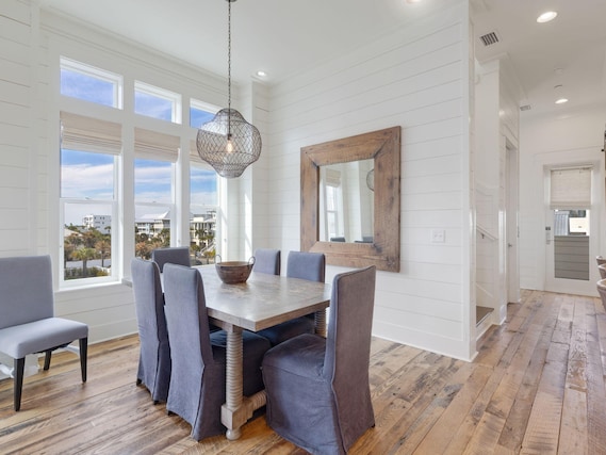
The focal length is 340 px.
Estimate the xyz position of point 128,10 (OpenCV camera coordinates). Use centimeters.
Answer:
(-167, -207, 319)

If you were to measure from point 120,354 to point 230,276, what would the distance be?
5.00 feet

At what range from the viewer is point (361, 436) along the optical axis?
2062 mm

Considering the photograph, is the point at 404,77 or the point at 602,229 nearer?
the point at 404,77

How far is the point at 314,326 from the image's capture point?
2.84 metres

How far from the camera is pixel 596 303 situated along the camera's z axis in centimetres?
516

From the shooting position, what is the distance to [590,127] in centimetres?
556

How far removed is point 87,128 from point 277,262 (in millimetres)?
2393

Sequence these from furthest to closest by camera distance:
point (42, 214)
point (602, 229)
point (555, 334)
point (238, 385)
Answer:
point (602, 229)
point (555, 334)
point (42, 214)
point (238, 385)

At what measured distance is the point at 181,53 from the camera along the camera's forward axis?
3999mm

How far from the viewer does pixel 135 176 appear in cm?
387

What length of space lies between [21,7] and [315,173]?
10.4 feet

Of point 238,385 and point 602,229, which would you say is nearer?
point 238,385

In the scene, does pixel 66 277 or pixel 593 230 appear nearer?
pixel 66 277

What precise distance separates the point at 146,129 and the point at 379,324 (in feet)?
11.5

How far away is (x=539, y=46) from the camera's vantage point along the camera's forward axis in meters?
3.77

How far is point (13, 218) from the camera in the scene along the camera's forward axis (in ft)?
9.19

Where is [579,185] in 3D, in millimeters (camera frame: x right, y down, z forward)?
(4711, -706, 5801)

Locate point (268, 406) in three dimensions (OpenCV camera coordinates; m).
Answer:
(-0.22, 1.15, 2.16)

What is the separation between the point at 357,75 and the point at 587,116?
4.34 meters

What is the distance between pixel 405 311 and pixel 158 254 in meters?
2.64

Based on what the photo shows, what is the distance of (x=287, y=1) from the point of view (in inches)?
121

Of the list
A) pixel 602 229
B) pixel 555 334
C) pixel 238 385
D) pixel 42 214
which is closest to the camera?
pixel 238 385
